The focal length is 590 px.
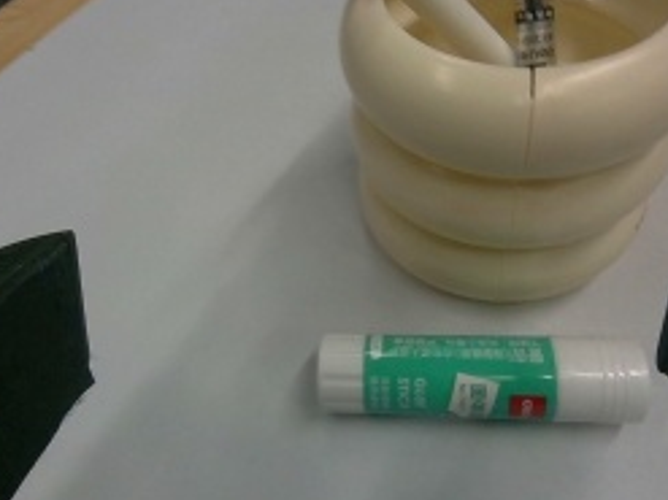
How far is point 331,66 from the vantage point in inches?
11.85

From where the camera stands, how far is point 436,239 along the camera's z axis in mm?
194

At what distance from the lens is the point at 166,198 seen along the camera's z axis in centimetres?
26.4

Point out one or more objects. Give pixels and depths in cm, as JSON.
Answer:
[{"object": "glue stick", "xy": [482, 379], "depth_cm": 17.6}, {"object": "cream pen holder", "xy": [531, 112], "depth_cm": 14.1}]

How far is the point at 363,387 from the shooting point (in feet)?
0.60

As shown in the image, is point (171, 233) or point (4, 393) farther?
point (171, 233)

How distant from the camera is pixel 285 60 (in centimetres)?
30.8

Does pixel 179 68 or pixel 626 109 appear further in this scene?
pixel 179 68

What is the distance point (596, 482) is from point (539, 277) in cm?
6.3

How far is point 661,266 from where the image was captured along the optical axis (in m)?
0.22

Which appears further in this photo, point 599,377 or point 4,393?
point 599,377

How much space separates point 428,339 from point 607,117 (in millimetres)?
83

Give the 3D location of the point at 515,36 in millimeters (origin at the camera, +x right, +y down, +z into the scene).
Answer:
(64, -76, 209)

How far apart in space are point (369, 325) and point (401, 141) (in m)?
0.08

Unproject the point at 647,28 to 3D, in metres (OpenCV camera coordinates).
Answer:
(0.095, -0.067, 0.178)

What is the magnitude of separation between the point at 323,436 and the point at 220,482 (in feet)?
0.12

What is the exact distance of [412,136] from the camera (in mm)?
159

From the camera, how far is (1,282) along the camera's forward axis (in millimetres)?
70
